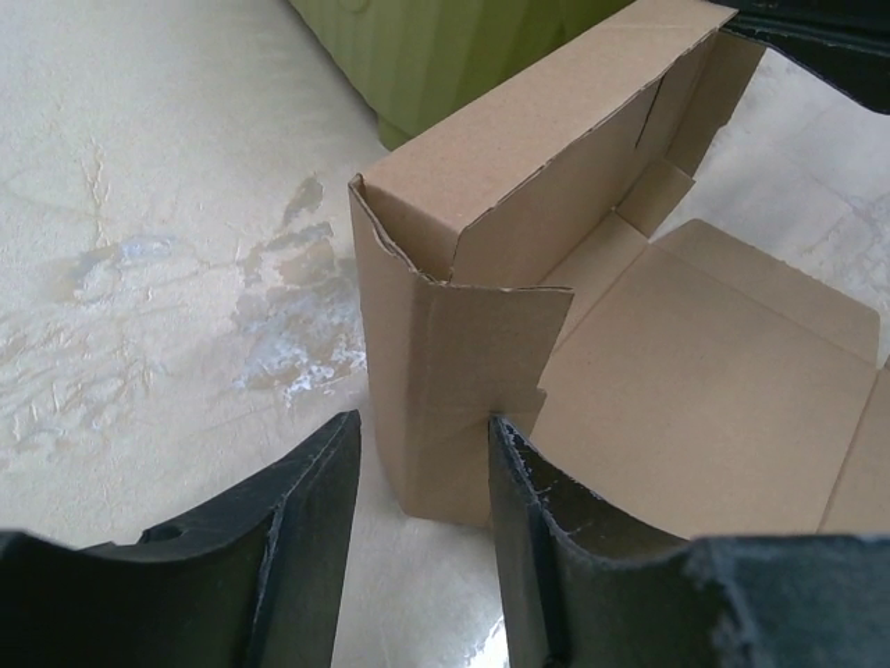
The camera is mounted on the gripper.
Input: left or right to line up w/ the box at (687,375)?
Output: right
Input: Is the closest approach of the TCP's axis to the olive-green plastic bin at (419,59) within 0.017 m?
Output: no
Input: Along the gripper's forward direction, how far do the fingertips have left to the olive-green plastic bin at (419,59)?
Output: 164 mm
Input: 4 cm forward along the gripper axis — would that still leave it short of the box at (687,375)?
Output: yes
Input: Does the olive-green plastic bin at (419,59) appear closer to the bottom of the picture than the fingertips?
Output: no
